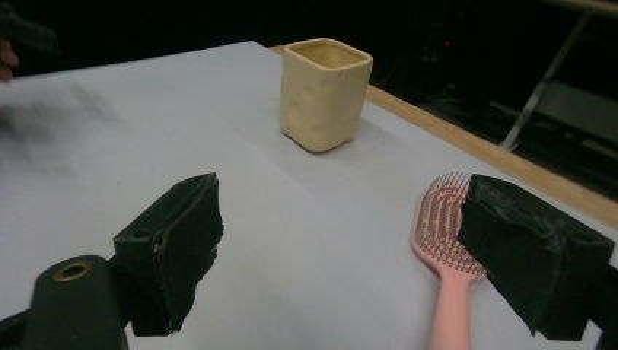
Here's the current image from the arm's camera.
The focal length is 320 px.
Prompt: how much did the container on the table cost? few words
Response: Can't tell from the photo.

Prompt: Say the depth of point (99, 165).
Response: 0.337 metres

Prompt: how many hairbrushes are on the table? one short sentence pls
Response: There is one hairbrush on the table.

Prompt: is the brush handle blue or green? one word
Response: Pink

